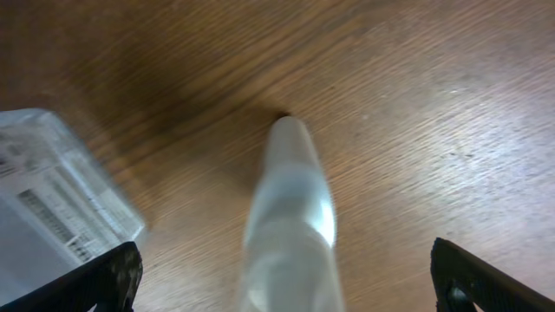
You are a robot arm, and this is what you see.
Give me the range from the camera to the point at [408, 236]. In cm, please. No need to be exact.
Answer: ~21 centimeters.
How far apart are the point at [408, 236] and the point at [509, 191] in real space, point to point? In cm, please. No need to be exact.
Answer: ~8 centimeters.
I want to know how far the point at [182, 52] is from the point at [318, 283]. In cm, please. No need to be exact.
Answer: ~15 centimeters.
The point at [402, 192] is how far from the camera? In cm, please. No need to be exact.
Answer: ~20 centimeters.
